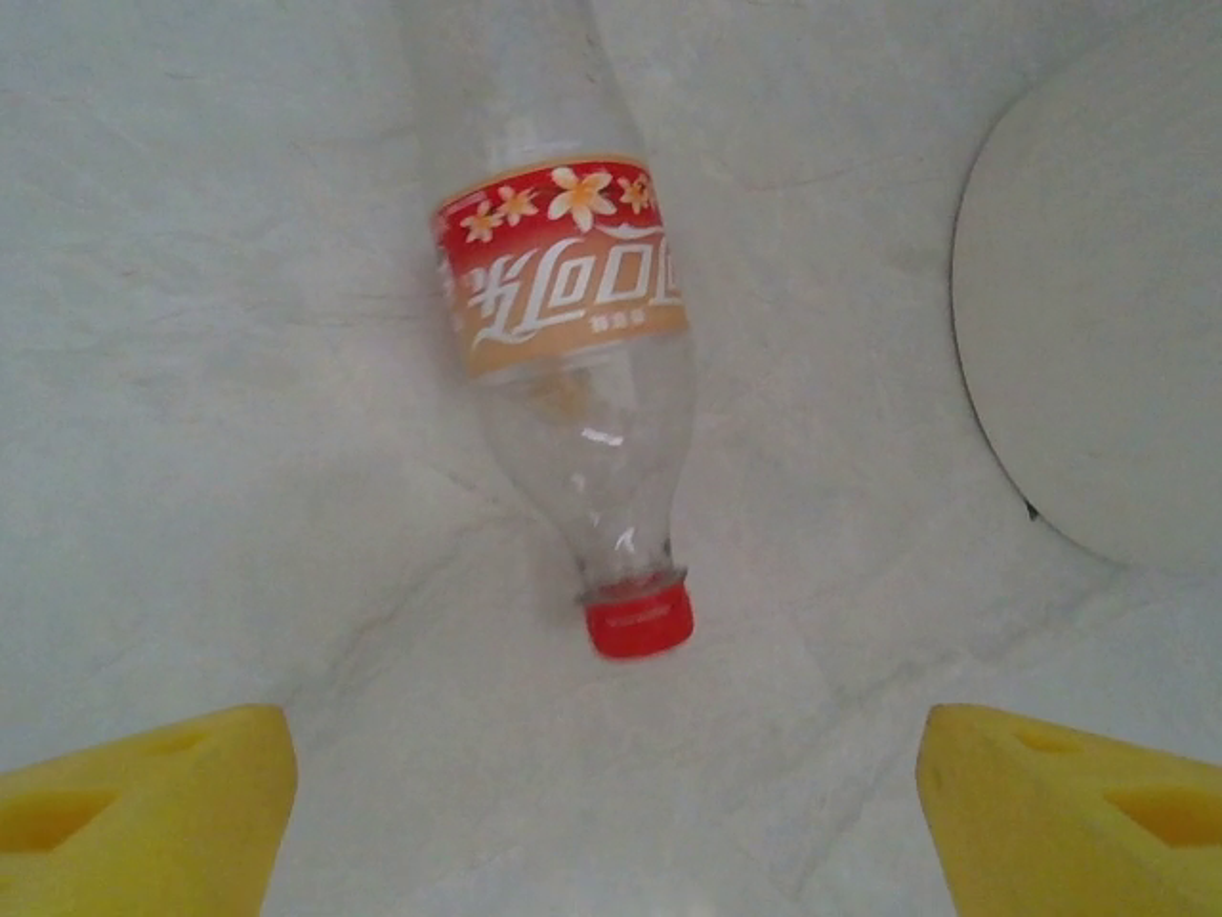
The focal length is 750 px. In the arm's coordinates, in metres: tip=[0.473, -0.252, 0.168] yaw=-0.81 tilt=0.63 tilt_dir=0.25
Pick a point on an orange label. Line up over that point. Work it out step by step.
Orange label: at (554, 253)
Spot straight below the gripper: (443, 618)
Offset right in the image ≈ 0.015 m
Offset up in the image ≈ 0.091 m
Image right, in the arm's axes = (cos(yaw), sin(yaw)) = (cos(-0.81), sin(-0.81)) = (0.689, -0.724)
Image up, in the arm's axes = (-sin(yaw), cos(yaw)) = (0.724, 0.689)
Move = offset right × image right + offset up × image up = 0.015 × (0.689, -0.724) + 0.091 × (0.724, 0.689) = (0.076, 0.052) m
Goal = tip + move = (0.473, -0.252) + (0.076, 0.052) = (0.549, -0.200) m
Distance to move = √(0.076² + 0.052²) = 0.092 m
Lined up to begin with (within 0.02 m)? 0.092 ≥ 0.02, so no
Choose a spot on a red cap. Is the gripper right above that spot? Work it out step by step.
Red cap: at (642, 625)
Spot straight below the gripper: (443, 618)
Offset right in the image ≈ 0.046 m
Offset up in the image ≈ 0.000 m
Image right, in the arm's axes = (cos(yaw), sin(yaw)) = (cos(-0.81), sin(-0.81)) = (0.689, -0.724)
Image up, in the arm's axes = (-sin(yaw), cos(yaw)) = (0.724, 0.689)
Move = offset right × image right + offset up × image up = 0.046 × (0.689, -0.724) + 0.000 × (0.724, 0.689) = (0.032, -0.033) m
Goal = tip + move = (0.473, -0.252) + (0.032, -0.033) = (0.505, -0.285) m
Distance to move = √(0.032² + (-0.033)²) = 0.046 m
Lined up (within 0.02 m)? 0.046 ≥ 0.02, so no
